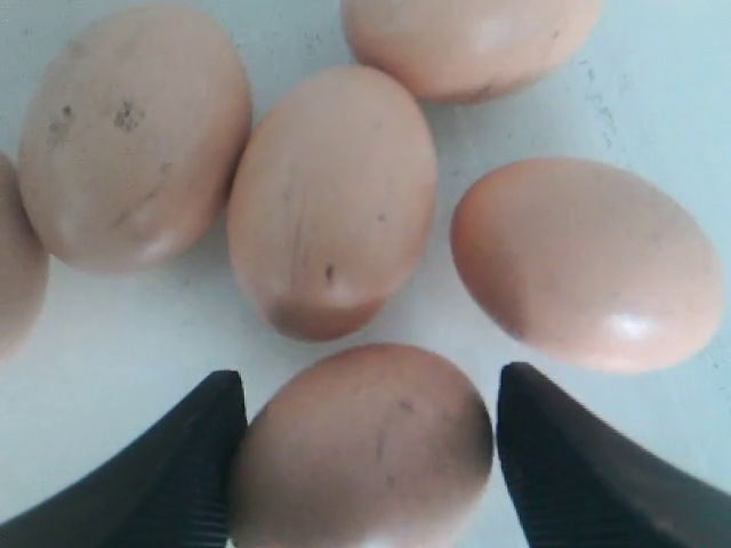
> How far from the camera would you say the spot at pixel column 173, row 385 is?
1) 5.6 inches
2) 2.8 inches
1) 5.6 inches
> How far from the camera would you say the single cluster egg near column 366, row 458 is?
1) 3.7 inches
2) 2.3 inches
1) 3.7 inches
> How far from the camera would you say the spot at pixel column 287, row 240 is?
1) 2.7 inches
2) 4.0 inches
2) 4.0 inches
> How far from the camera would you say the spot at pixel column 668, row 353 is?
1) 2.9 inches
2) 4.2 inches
2) 4.2 inches
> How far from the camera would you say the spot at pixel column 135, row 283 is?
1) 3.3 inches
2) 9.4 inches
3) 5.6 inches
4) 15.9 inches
3) 5.6 inches
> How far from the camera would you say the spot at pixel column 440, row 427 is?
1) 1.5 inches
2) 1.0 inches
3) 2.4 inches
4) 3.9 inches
4) 3.9 inches
